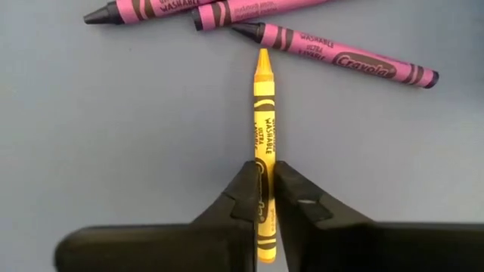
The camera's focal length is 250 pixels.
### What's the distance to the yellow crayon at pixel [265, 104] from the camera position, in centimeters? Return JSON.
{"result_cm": 10}

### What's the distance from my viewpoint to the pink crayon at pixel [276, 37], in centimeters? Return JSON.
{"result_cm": 9}

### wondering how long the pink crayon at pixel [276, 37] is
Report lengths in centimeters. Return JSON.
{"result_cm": 9}

